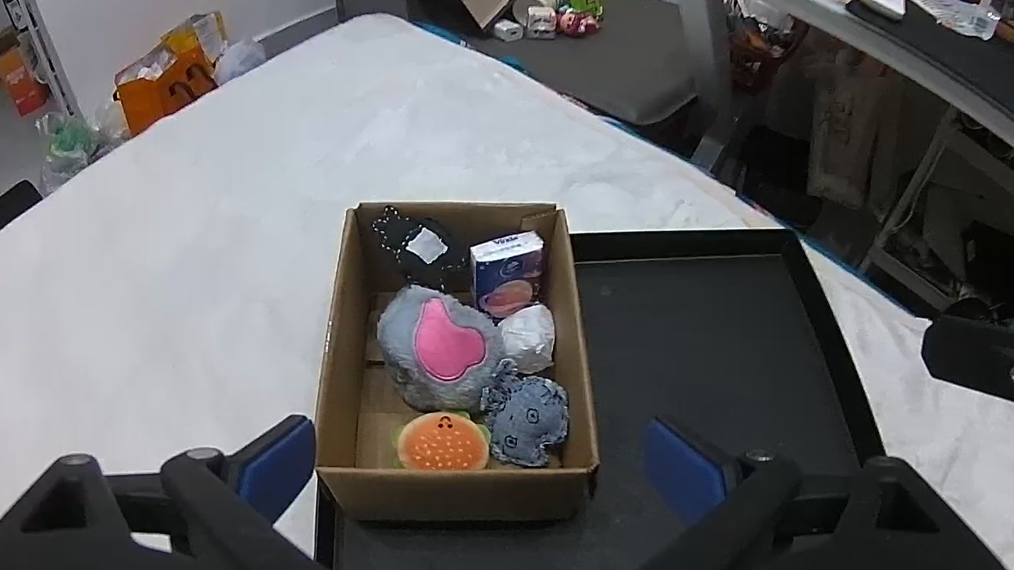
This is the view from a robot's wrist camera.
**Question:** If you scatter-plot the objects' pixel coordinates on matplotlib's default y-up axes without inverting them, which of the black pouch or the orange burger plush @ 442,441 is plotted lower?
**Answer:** The black pouch

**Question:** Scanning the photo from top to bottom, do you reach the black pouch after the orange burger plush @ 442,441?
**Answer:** No

